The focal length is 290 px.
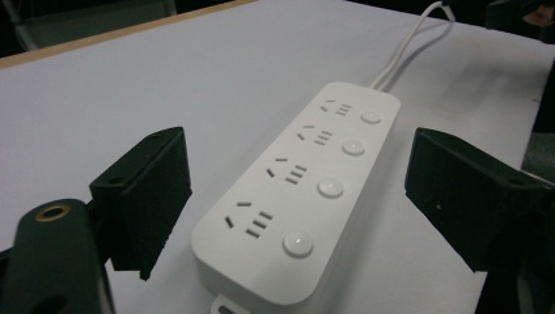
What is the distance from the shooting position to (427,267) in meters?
0.164

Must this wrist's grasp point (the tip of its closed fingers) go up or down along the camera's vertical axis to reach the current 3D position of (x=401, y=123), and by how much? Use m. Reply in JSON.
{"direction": "up", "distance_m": 0.027}

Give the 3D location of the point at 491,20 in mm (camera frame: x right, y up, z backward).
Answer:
(184, 118, -243)

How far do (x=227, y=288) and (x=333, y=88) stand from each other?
19.1 cm

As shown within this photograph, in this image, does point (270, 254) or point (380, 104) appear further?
point (380, 104)

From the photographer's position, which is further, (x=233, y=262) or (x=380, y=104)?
(x=380, y=104)

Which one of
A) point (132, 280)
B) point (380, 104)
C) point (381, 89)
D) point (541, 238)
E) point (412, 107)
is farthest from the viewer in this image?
point (381, 89)

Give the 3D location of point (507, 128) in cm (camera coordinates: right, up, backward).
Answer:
(21.6, 2.7, -26.5)

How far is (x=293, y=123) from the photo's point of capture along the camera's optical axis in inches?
8.57

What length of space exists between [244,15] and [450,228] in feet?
1.814

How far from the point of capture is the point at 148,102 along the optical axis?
298 mm

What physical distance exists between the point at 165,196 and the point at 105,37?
475 millimetres

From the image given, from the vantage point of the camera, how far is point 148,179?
0.251 ft

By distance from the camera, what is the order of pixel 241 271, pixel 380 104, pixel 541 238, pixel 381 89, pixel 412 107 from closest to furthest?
1. pixel 541 238
2. pixel 241 271
3. pixel 380 104
4. pixel 412 107
5. pixel 381 89

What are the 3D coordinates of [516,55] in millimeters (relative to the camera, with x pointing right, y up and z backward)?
(336, 143, -397)

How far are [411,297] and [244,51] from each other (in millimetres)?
357

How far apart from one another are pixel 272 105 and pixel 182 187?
0.684 ft

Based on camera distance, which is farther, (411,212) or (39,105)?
(39,105)

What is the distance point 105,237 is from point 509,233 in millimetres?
102

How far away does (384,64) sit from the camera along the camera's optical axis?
371 mm

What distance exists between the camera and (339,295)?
0.152 metres

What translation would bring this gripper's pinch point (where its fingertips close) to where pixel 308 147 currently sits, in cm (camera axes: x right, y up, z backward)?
(1.7, 0.2, -9.0)

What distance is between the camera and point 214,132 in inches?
10.18

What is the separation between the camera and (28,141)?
248 mm

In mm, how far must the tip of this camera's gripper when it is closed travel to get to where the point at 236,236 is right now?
64

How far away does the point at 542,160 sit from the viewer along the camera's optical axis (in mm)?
239

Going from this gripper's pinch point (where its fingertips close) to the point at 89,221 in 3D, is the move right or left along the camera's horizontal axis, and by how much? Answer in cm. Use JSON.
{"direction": "left", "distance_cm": 4.9}
